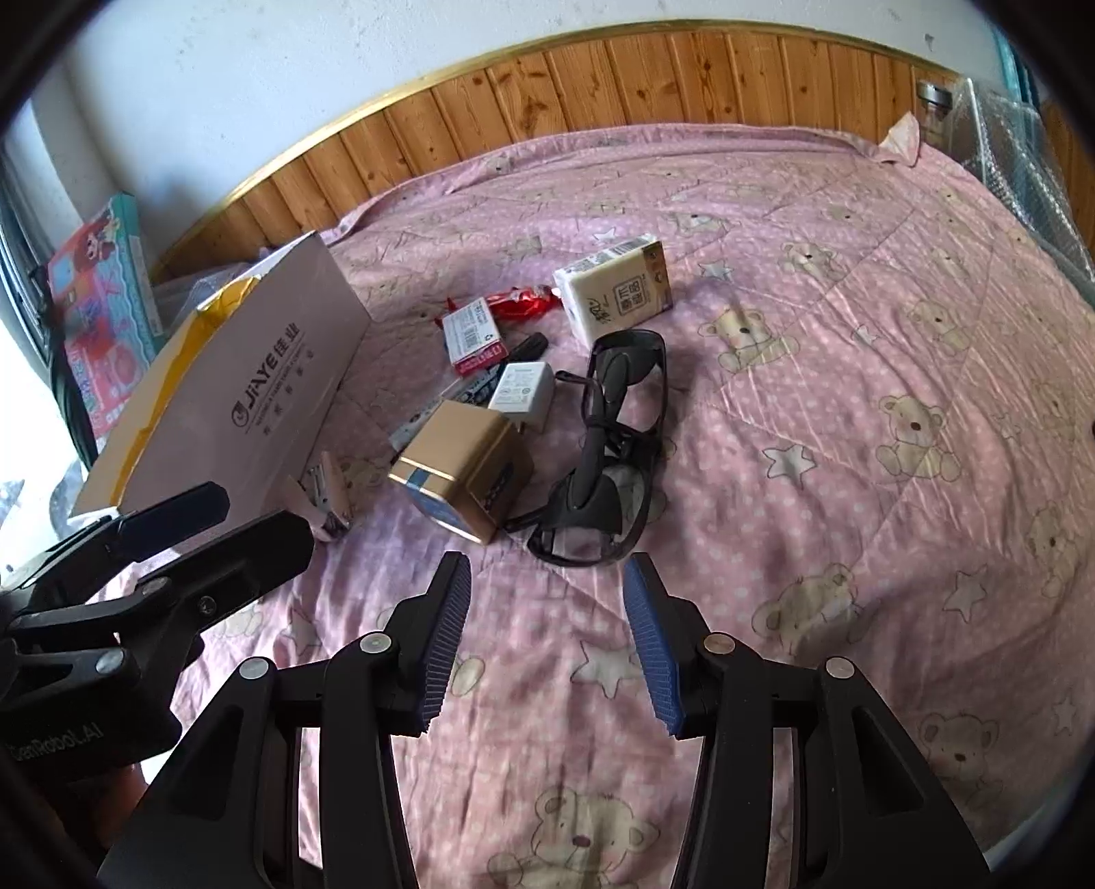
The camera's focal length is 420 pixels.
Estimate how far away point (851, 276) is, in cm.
24.9
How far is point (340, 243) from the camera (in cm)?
62.2
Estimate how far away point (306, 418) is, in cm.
30.1
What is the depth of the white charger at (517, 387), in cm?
25.5
